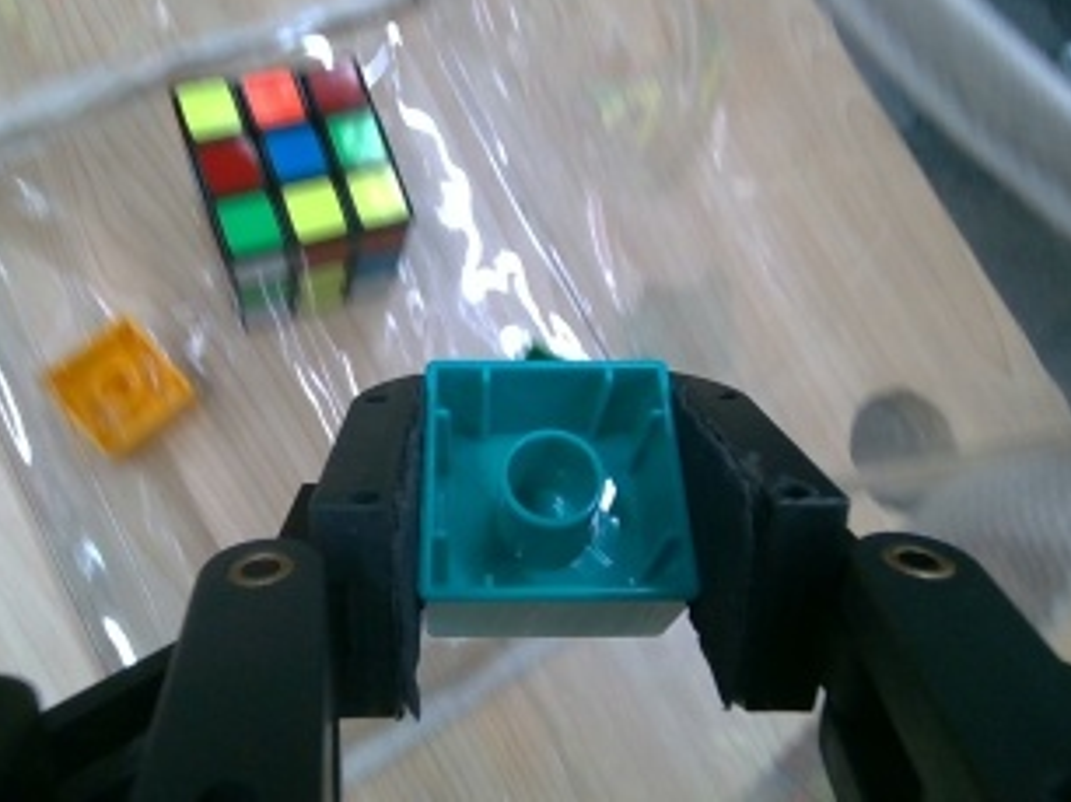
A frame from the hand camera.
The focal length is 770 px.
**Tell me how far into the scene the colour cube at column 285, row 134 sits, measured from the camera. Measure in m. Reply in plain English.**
Close to 0.216 meters.

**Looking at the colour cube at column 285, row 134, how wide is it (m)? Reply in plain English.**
About 0.054 meters.

